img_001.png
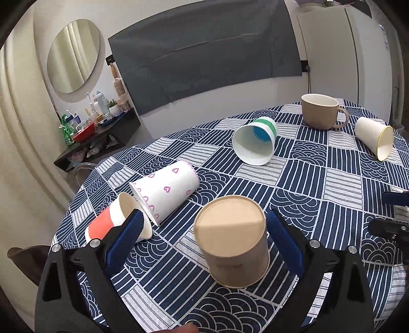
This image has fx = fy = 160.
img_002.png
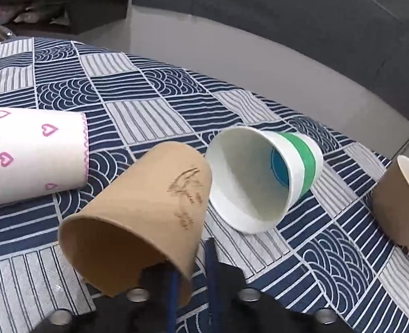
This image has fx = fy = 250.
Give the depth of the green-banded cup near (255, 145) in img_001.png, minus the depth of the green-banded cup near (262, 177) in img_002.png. 0.070 m
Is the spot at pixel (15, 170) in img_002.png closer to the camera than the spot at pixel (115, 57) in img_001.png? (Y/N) Y
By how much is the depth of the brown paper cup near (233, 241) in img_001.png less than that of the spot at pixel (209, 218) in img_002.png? 0.085 m
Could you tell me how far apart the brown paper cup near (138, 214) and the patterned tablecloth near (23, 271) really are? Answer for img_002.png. 0.099 m
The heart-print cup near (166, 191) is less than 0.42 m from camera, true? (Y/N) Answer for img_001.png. Y
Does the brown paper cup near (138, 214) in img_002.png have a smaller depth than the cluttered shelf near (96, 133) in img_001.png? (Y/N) Y
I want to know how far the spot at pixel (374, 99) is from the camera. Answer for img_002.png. 0.767 m
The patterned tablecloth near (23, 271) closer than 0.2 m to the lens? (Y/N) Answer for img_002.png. Y
